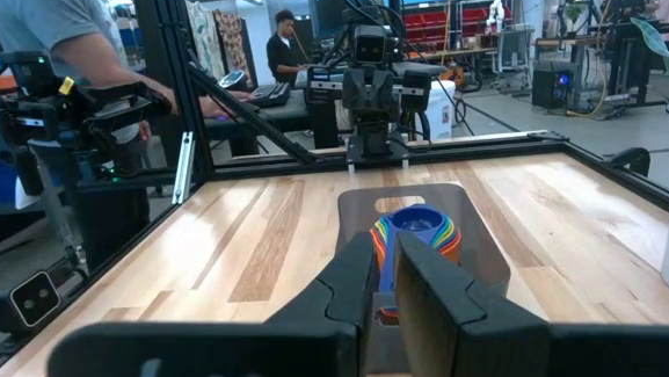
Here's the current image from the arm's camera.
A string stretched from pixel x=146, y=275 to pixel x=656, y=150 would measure 3.623 meters.
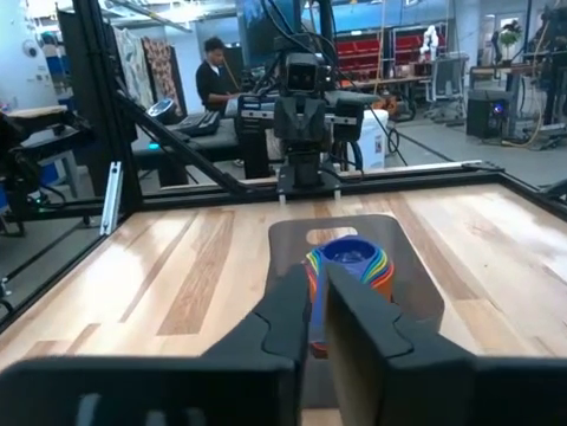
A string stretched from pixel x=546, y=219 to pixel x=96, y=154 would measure 0.797 meters.
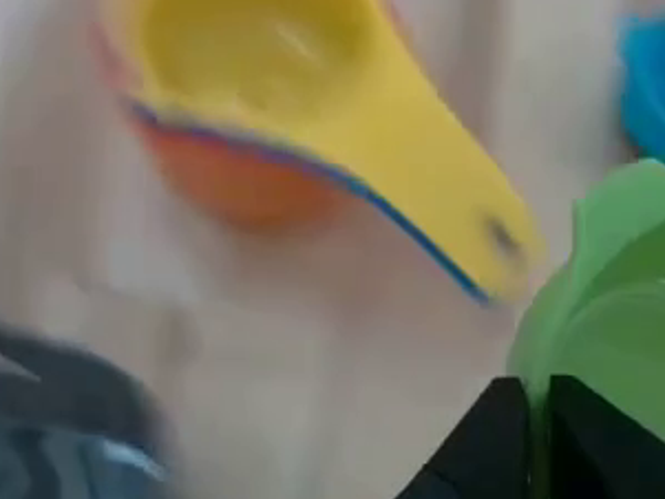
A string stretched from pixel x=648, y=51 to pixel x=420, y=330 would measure 0.138 meters.
